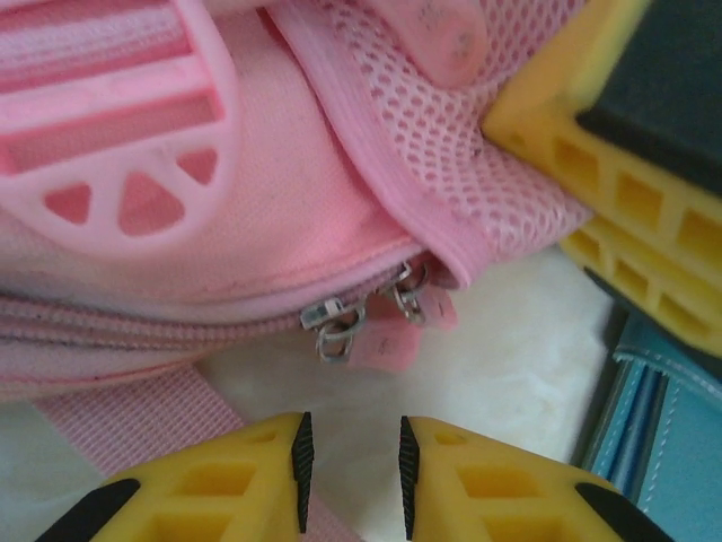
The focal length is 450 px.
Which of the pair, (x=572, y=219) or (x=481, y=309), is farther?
(x=481, y=309)

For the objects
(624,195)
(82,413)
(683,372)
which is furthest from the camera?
(683,372)

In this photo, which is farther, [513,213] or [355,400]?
[355,400]

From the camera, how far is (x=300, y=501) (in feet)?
0.280

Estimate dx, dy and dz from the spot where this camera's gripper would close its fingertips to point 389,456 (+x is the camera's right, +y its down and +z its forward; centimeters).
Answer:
(0.8, 0.9, 1.2)

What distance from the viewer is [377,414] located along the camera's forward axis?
105 millimetres

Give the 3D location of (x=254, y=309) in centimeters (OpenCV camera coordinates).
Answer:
(-1.7, 0.6, 7.5)

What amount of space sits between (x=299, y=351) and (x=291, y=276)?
0.031 metres

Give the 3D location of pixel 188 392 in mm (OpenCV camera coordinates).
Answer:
(-35, 25, 93)

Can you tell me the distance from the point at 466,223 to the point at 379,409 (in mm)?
53

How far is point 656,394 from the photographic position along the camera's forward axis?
122 millimetres

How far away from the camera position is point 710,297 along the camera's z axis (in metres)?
0.066

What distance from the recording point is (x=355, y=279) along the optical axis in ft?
0.253

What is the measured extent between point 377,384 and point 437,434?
28 mm

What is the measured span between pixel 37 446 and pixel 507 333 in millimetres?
109

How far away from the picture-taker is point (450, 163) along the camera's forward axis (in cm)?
7.7

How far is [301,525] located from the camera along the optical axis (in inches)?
3.48

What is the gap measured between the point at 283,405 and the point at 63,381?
1.69 inches

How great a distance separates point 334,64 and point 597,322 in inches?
4.22

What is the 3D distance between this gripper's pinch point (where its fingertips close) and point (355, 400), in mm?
12

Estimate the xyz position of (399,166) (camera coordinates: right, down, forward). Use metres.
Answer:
(0.008, -0.018, 0.075)

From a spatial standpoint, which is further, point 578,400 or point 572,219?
point 578,400

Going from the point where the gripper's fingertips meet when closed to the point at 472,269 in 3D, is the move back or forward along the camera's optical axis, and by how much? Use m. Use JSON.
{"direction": "back", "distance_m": 0.019}

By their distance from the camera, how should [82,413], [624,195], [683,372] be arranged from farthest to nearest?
[683,372] → [82,413] → [624,195]

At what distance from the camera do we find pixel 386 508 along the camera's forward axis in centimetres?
10.3

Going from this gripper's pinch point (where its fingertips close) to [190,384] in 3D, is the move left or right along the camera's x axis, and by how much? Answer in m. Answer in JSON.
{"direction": "left", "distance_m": 0.035}

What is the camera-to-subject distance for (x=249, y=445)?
7.5 cm
